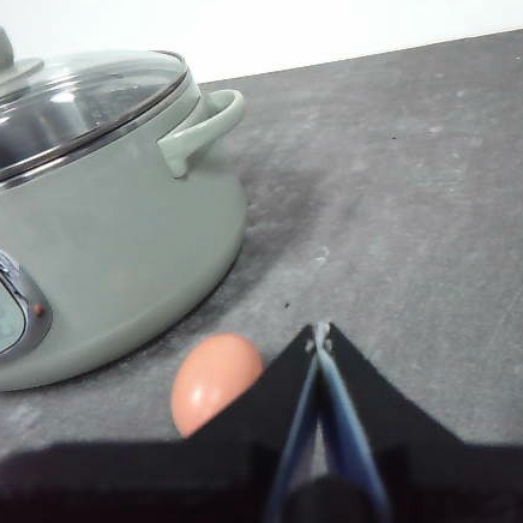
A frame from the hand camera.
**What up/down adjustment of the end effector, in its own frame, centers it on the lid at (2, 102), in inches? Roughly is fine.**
Up: 1 inch.

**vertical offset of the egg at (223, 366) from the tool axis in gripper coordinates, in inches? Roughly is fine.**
Down: 3 inches.

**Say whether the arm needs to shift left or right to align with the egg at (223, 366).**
Left.

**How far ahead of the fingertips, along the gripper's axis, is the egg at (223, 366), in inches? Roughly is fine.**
About 4 inches.

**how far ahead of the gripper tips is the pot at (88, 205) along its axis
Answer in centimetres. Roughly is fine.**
About 15 centimetres.

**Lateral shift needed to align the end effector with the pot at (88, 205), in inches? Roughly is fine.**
Left: 5 inches.

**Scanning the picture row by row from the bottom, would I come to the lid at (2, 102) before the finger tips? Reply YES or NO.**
NO.

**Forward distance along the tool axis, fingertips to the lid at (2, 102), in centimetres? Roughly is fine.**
About 22 centimetres.

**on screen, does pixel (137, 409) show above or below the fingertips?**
Pixel (137, 409) appears below the fingertips in the image.

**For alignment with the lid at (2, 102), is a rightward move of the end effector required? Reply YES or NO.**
NO.

